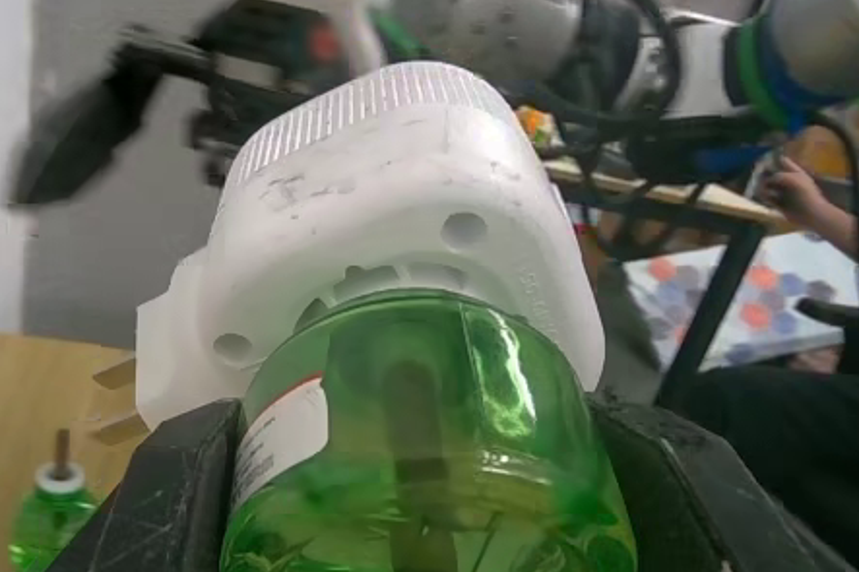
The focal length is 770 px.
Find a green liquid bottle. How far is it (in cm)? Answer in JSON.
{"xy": [429, 543], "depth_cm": 6.9}
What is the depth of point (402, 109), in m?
0.104
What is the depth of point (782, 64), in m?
0.310
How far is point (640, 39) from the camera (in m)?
0.327
